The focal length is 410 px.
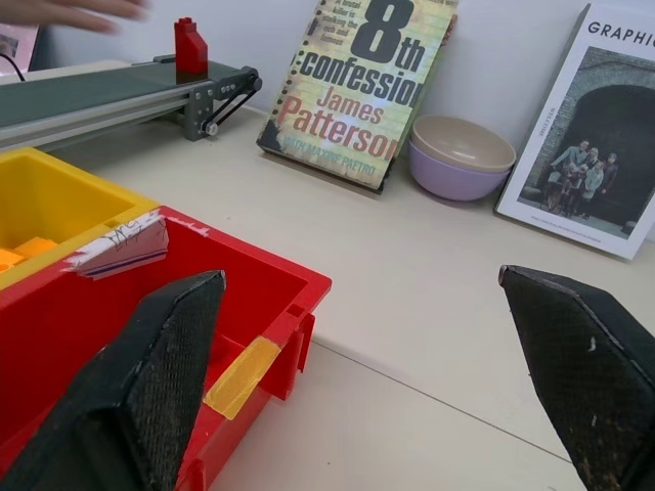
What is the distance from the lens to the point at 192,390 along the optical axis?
0.080m

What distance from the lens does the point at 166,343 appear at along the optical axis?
68 millimetres

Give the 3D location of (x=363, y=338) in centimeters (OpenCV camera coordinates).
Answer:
(3.2, 7.1, 31.0)

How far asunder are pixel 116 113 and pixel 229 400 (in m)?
0.367

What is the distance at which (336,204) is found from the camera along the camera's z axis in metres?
0.484

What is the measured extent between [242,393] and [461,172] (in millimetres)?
413

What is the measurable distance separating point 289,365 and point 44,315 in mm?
124

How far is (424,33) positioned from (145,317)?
0.523 metres

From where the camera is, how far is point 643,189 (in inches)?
18.60

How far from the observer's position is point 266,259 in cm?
23.8

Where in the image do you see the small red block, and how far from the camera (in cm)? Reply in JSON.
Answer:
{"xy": [188, 45], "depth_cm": 52.8}

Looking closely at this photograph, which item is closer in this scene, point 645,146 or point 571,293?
point 571,293

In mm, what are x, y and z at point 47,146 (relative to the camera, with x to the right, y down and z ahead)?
(-245, -88, 356)

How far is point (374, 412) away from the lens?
26.0 centimetres

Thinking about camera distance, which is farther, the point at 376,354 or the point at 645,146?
the point at 645,146

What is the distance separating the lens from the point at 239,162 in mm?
525

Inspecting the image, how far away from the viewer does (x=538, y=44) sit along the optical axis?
1.703 feet

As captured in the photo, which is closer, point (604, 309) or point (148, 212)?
point (604, 309)
